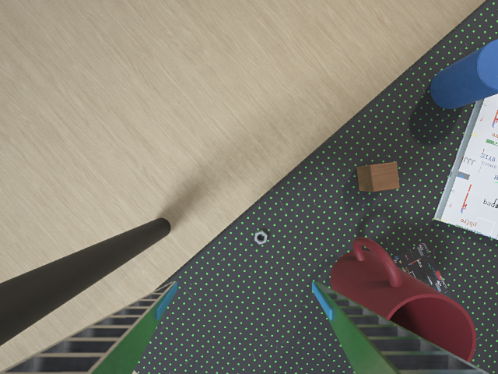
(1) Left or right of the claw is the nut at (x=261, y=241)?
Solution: Right
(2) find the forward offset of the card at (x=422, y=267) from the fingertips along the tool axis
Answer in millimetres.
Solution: About 132 mm
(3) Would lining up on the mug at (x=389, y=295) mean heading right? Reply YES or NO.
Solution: YES
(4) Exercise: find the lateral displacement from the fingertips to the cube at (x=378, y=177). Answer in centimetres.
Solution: Right: 16.2 cm
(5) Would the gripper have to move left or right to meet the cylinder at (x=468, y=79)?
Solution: Right
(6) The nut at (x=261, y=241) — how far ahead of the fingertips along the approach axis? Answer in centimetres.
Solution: About 13.2 cm
